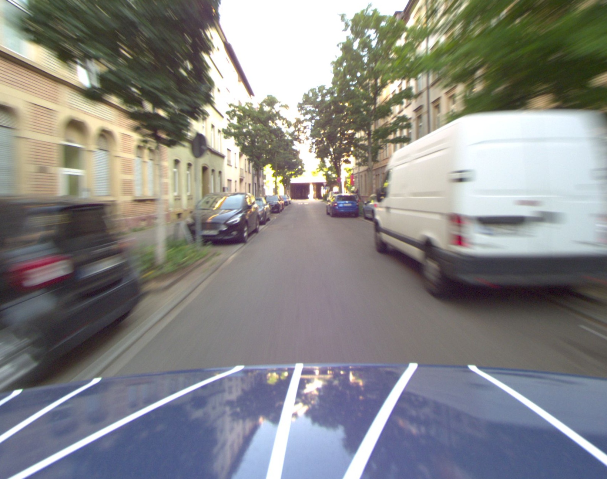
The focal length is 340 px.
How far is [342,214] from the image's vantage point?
2062 cm

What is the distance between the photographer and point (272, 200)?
2777cm

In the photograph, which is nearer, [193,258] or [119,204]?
[193,258]

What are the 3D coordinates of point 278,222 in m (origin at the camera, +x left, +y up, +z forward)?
(1.43, 1.05, 19.30)

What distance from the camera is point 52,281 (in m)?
2.79

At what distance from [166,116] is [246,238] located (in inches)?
208

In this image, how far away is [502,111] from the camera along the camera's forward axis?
19.5 feet

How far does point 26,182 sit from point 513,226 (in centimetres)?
1001

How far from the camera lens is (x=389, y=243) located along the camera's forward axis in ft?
22.9

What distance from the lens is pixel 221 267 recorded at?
309 inches

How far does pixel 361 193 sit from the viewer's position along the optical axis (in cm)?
4818

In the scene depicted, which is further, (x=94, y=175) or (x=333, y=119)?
(x=333, y=119)

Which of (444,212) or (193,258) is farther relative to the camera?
(193,258)

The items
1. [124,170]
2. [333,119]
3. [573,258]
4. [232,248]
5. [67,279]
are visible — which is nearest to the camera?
[67,279]

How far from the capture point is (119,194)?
12.0 metres

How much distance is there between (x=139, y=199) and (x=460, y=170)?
13072mm

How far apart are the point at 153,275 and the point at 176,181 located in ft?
41.1

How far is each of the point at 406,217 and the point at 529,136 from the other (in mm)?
2283

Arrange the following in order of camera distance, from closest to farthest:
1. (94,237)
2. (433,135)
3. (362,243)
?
(94,237) → (362,243) → (433,135)

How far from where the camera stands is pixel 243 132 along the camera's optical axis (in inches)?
875

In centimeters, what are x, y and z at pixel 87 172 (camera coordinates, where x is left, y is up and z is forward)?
(674, 211, 1024)

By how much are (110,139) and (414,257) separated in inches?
433

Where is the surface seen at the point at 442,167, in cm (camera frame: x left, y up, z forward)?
(-183, 97, 440)
